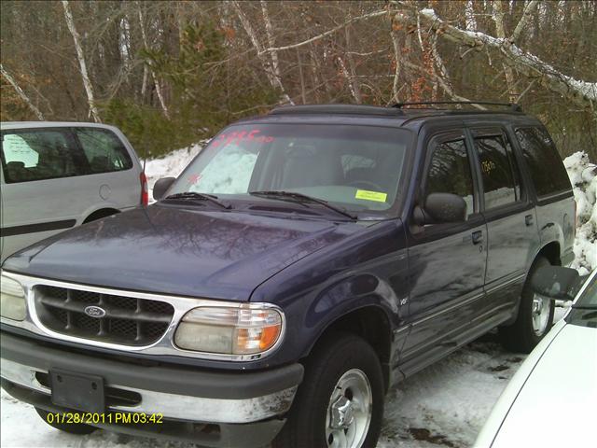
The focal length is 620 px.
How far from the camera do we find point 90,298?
9.48ft

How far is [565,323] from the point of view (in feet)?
9.18

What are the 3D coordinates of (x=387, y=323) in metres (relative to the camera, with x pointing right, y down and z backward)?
(0.47, 0.52, -3.28)

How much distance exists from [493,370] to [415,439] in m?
1.38

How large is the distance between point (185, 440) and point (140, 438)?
3.23 feet

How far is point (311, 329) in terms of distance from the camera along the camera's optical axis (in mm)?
2727

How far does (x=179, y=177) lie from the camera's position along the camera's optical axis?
4.39m

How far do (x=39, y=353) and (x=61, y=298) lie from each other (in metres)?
0.27

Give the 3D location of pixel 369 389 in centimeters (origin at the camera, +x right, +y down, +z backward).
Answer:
(36, 85, -317)

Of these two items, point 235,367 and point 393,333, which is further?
point 393,333

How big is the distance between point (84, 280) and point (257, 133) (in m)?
1.82

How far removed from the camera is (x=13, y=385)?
10.3 ft

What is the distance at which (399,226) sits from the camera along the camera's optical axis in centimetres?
341

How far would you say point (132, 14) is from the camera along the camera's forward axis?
18.8 m

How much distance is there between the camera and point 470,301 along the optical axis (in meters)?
4.04

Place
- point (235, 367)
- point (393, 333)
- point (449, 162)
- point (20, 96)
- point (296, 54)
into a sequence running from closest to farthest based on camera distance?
point (235, 367) < point (393, 333) < point (449, 162) < point (296, 54) < point (20, 96)

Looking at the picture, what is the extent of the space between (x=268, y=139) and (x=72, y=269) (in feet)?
5.67

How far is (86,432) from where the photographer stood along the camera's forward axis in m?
3.54

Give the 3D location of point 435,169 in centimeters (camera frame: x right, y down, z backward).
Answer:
(84, -34, -382)

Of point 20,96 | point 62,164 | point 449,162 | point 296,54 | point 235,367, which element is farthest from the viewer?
point 20,96

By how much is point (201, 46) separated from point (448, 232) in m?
10.7

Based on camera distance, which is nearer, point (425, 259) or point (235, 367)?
point (235, 367)

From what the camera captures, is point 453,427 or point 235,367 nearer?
point 235,367
